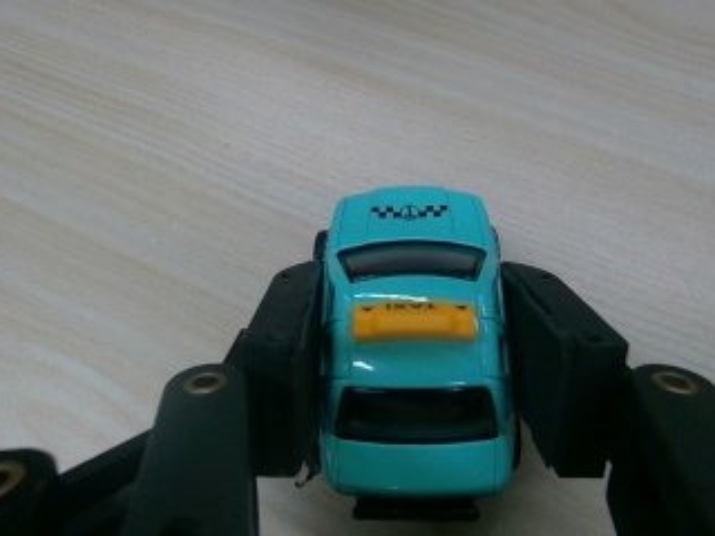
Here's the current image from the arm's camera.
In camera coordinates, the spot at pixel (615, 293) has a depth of 11.7cm.
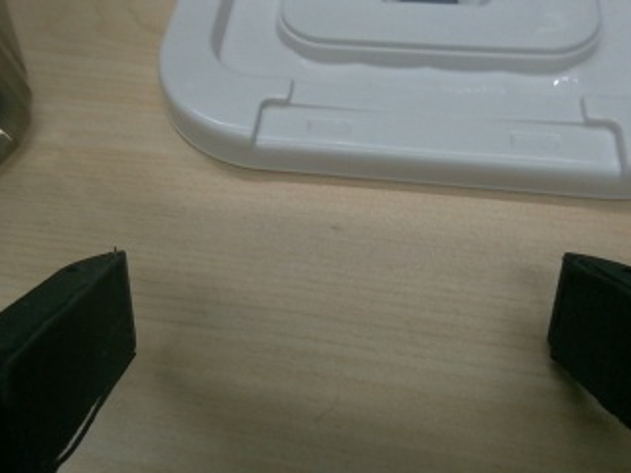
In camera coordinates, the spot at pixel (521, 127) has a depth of 11.3cm.
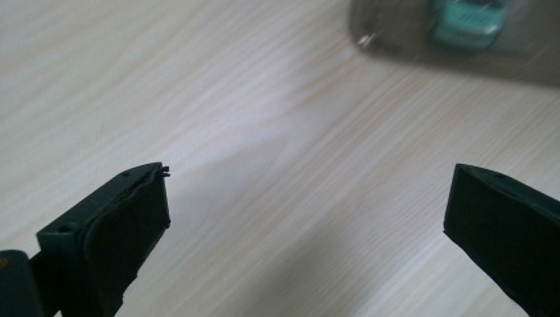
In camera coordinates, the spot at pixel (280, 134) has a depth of 17.9cm.
